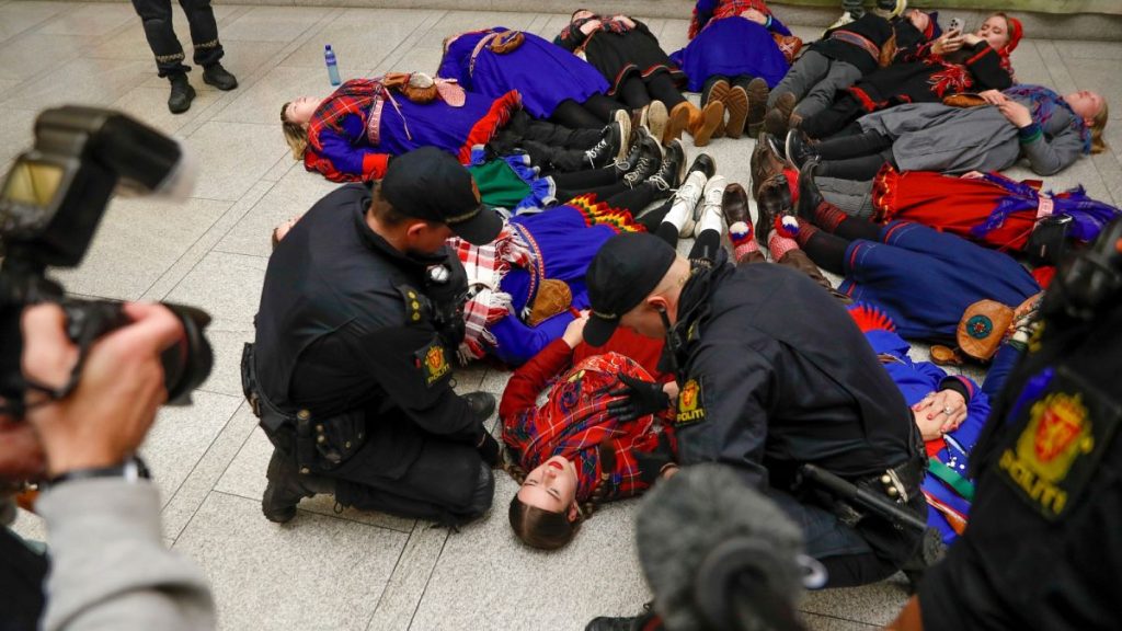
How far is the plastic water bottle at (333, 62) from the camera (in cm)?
441.0
